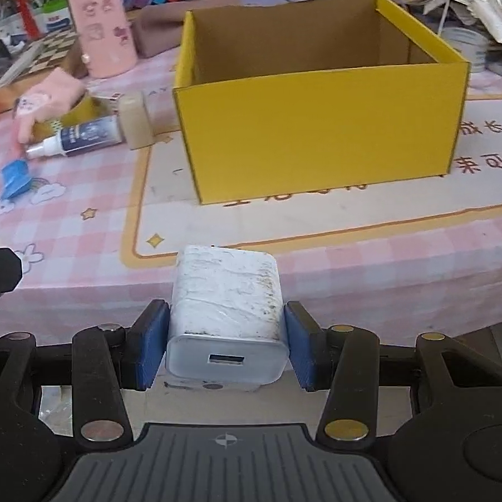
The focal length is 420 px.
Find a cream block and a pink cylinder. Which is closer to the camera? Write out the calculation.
Cream block: at (137, 119), depth ≈ 42.8 cm
Pink cylinder: at (101, 24), depth ≈ 56.6 cm
Comparison: 42.8 < 56.6
Closer: cream block
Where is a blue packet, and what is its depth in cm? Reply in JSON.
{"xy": [15, 180], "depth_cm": 41.6}
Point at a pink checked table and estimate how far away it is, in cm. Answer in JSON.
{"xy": [70, 241], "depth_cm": 35.8}
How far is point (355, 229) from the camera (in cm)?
32.3
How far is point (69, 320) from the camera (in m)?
0.341
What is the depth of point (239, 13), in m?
0.442
